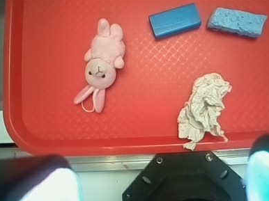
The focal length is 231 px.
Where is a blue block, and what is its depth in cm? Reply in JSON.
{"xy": [175, 21], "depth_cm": 29.2}
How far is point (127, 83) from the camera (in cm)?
29.6
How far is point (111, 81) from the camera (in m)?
0.277
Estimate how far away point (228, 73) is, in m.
0.300
